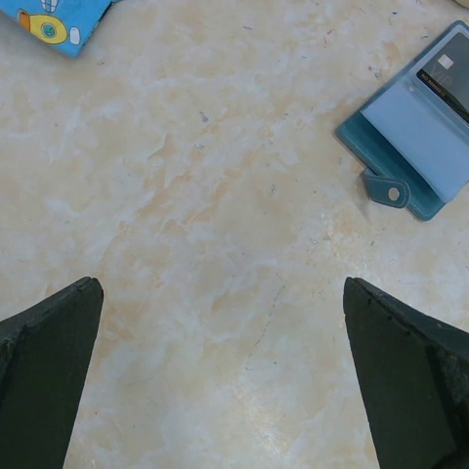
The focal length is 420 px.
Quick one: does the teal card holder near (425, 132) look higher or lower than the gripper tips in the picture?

Higher

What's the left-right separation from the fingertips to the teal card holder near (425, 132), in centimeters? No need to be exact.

Right 16 cm

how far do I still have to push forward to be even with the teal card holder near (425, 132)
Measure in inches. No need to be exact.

About 8 in

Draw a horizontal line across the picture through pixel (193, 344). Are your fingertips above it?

Yes

